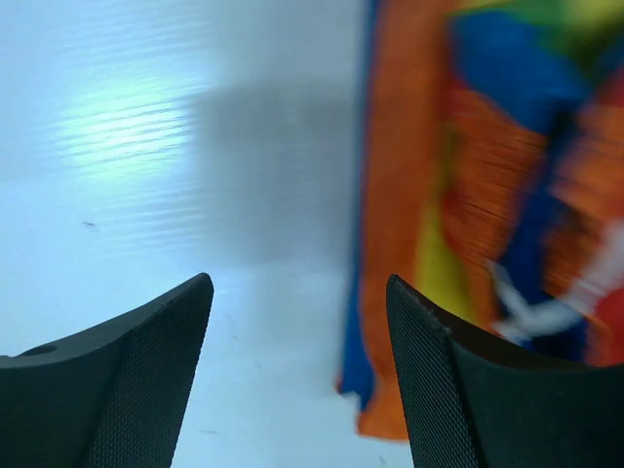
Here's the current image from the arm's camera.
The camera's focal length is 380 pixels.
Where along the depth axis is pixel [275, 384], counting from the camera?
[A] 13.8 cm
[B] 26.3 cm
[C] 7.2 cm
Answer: B
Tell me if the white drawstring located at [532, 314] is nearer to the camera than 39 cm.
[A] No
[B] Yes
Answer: B
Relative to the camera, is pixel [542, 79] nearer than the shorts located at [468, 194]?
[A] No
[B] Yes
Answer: B
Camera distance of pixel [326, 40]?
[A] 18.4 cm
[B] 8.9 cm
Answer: A
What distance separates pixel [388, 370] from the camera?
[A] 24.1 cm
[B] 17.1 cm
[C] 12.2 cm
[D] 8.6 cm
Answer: A
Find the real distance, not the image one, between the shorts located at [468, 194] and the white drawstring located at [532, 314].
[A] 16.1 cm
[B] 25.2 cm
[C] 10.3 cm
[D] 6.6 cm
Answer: D
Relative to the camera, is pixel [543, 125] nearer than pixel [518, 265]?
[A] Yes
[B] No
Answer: A
